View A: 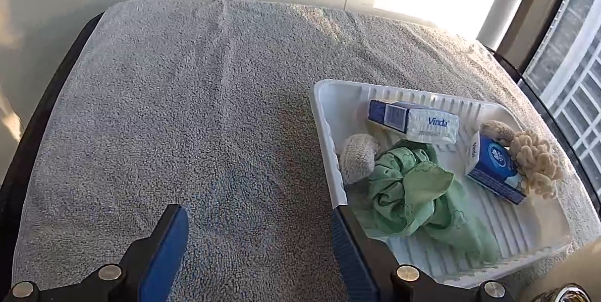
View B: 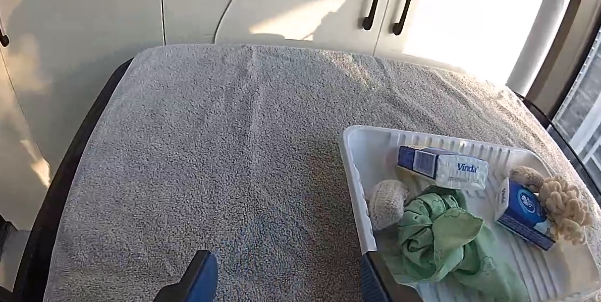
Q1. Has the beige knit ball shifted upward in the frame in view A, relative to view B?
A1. Yes

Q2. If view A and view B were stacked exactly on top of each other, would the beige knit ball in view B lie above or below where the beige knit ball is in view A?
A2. Below

